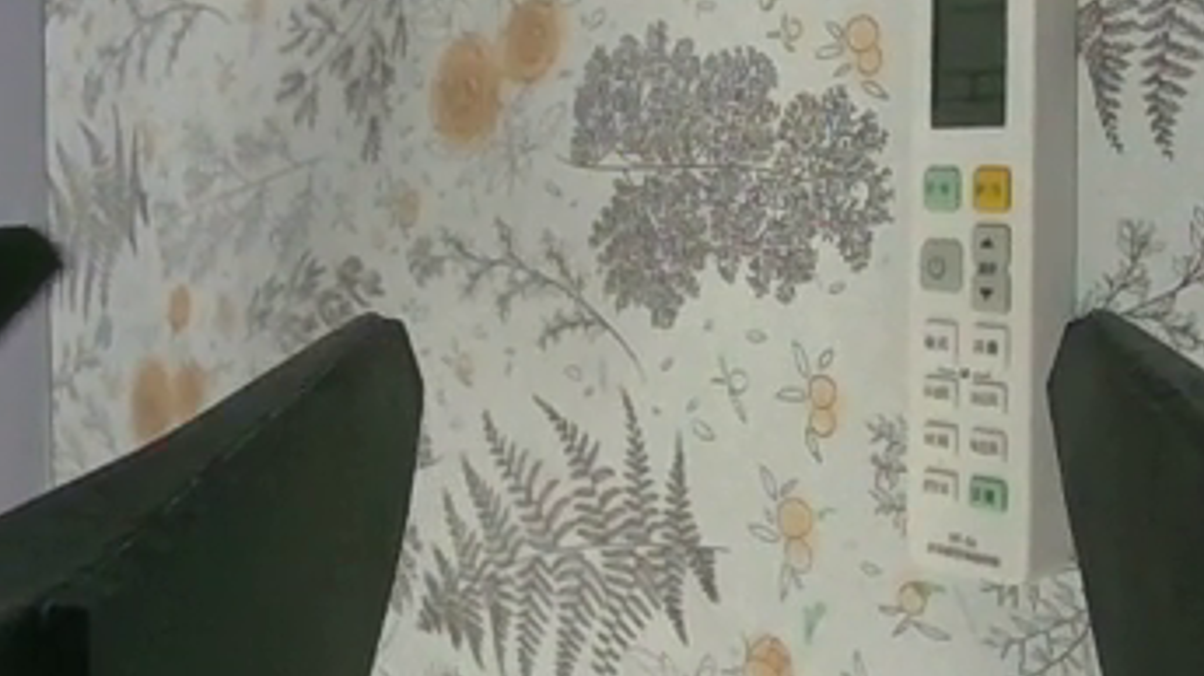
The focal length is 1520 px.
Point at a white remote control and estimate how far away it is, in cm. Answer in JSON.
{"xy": [992, 89], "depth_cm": 34.9}
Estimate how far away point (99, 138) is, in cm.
74.4
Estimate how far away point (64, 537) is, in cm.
8.9
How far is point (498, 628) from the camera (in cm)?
50.7
